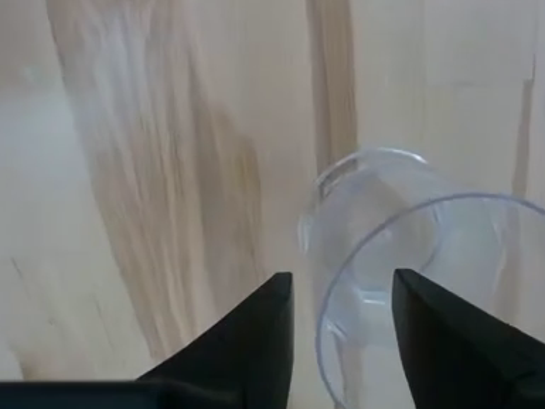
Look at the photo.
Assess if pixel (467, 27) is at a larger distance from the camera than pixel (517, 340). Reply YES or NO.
YES
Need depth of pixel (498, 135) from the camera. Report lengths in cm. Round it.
18
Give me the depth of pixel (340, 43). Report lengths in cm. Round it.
17
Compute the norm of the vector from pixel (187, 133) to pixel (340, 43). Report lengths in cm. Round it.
7
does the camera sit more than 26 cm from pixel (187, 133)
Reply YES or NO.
NO
